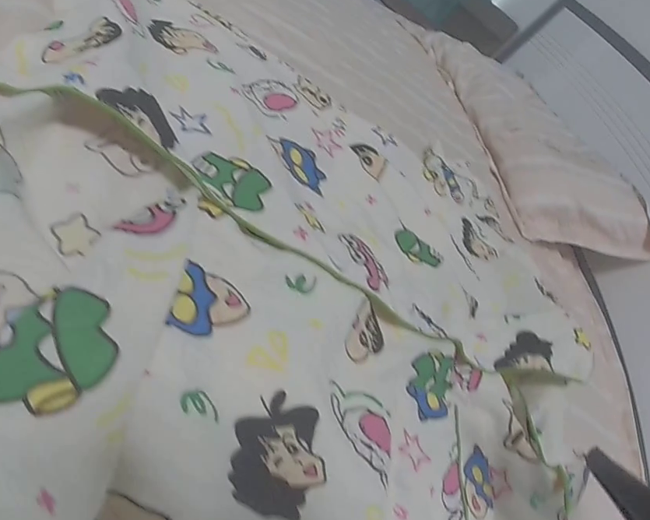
Query: Please verify whether the lens is less than 21 inches from pixel <180, 19>.
Result: yes
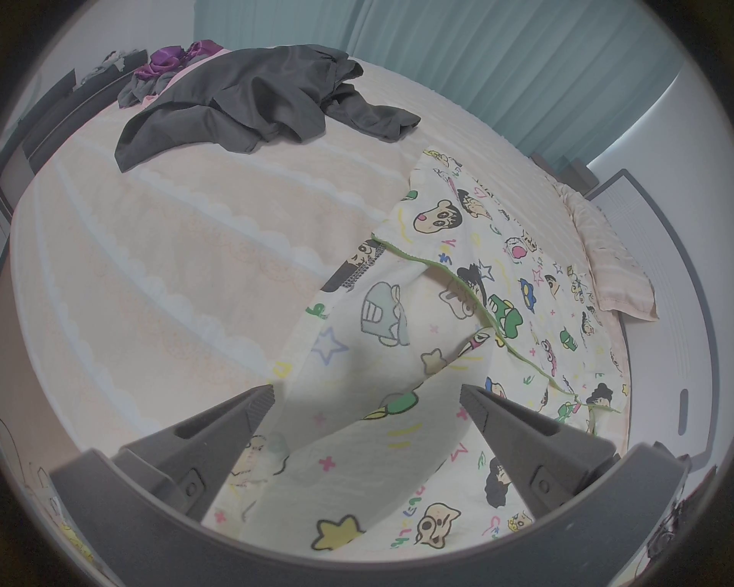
Query: Please verify whether the lens is less than 11 inches from pixel <296, 151>.
Result: yes
